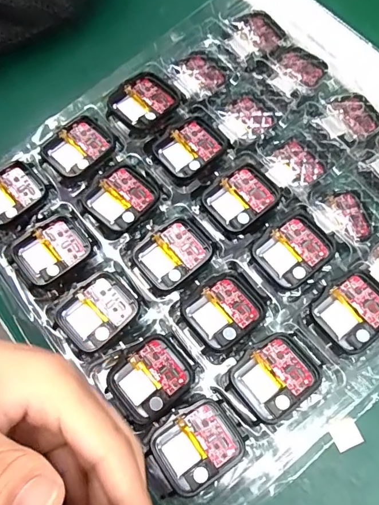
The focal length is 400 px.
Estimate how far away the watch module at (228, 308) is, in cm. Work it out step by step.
Opposite edges: (198, 337), (247, 290)
Real size ≈ 4.0 cm
Size in pixels = √((247 − 198)² + (337 − 290)²) = 68 px
Depth = focal length × real size / size in pixels = 400 × 4.0 / 68 = 23.5 cm
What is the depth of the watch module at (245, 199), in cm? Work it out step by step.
Opposite edges: (214, 220), (266, 178)
Real size ≈ 4.2 cm
Size in pixels = √((266 − 214)² + (220 − 178)²) = 67 px
Depth = focal length × real size / size in pixels = 400 × 4.2 / 67 = 25.1 cm
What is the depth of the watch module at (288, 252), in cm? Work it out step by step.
Opposite edges: (267, 275), (319, 230)
Real size ≈ 4.2 cm
Size in pixels = √((319 − 267)² + (275 − 230)²) = 69 px
Depth = focal length × real size / size in pixels = 400 × 4.2 / 69 = 24.3 cm
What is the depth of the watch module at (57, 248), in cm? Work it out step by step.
Opposite edges: (20, 272), (81, 229)
Real size ≈ 4.6 cm
Size in pixels = √((81 − 20)² + (272 − 229)²) = 75 px
Depth = focal length × real size / size in pixels = 400 × 4.6 / 75 = 24.5 cm
